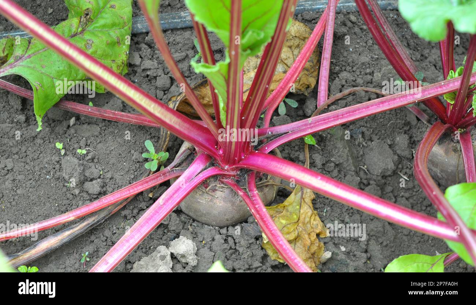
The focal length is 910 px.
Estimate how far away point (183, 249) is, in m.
0.940
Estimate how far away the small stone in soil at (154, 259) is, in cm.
93.3
